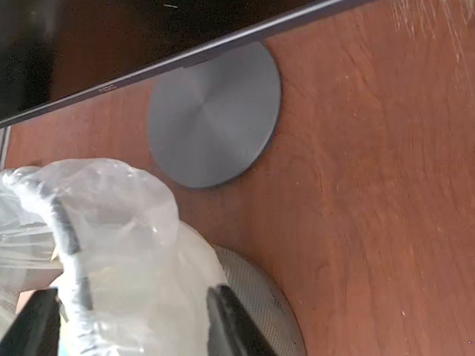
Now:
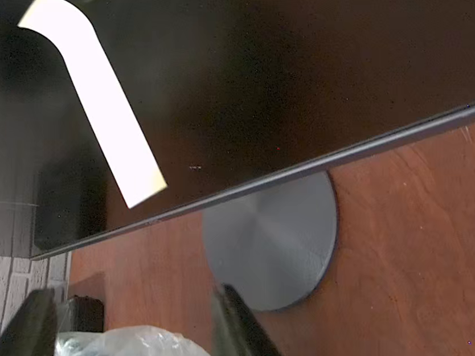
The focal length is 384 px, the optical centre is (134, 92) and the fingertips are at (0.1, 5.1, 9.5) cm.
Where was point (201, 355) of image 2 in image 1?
[158, 183]
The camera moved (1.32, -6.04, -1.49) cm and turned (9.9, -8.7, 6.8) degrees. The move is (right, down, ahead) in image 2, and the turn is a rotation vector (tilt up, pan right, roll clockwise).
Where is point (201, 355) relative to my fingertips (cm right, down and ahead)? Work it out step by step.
In image 1: (158, 183)
Lens distortion: small, but non-square pixels can throw off triangulation
Depth by eye ≈ 22.8 cm
Right of the camera ≈ 4.1 cm
Down from the camera ≈ 14.6 cm
From the fingertips = (right, down, depth) - fingertips = (4.1, 14.6, 22.8) - (0.1, 5.1, 9.5) = (4.0, 9.5, 13.3) cm
Between the fingers? no
